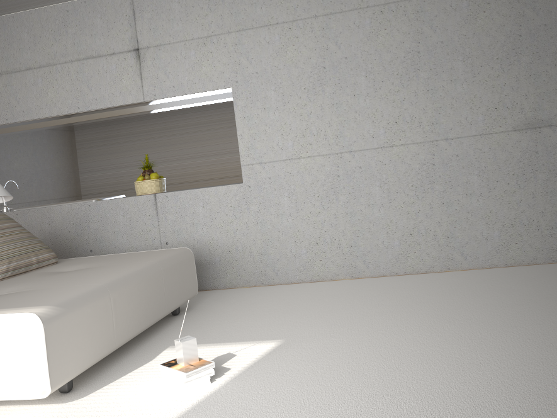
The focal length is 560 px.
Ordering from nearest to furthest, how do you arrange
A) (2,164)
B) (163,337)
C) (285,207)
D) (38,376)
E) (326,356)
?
(38,376) < (326,356) < (163,337) < (285,207) < (2,164)

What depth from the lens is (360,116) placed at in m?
5.15

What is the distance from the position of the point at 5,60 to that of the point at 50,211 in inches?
67.8

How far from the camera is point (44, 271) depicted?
14.9 feet

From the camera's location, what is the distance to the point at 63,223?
5.93 metres

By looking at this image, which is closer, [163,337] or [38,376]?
[38,376]

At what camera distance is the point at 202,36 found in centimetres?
541

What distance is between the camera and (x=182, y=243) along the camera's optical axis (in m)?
5.65

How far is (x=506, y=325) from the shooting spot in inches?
135

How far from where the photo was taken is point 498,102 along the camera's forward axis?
192 inches

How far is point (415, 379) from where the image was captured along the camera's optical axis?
9.17ft

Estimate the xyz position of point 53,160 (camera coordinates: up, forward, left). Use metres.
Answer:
(0.85, 9.64, 3.92)

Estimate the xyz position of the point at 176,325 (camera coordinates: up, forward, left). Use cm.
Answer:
(-89, 442, 79)

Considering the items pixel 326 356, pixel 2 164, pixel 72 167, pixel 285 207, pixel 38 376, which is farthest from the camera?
pixel 72 167

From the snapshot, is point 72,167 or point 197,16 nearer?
point 197,16

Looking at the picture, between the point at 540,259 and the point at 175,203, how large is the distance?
135 inches

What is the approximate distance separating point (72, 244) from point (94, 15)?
242cm

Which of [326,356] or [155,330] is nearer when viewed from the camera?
[326,356]

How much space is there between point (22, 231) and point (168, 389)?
247cm

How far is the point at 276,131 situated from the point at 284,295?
60.7 inches

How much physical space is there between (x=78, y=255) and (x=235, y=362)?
3175mm

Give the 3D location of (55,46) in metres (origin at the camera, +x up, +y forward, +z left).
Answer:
(1.72, 5.77, 2.37)

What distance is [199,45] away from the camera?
17.8 ft
